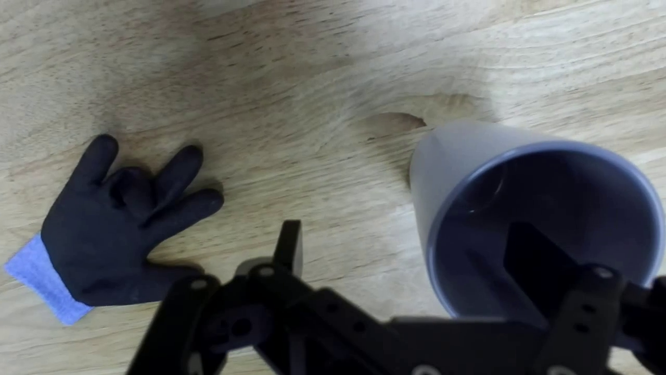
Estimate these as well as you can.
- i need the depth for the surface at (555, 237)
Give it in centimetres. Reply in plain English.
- The distance from the camera to the surface at (555, 237) is 19.2 cm.
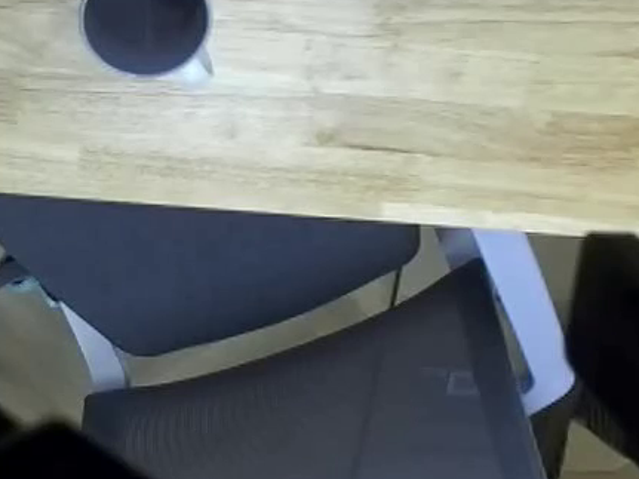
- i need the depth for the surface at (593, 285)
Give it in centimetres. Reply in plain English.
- The distance from the camera to the surface at (593, 285) is 16.8 cm.
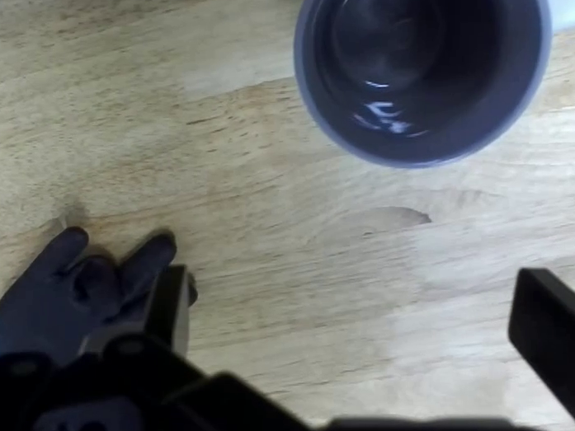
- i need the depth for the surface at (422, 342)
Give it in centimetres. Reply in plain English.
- The distance from the camera to the surface at (422, 342) is 39.1 cm.
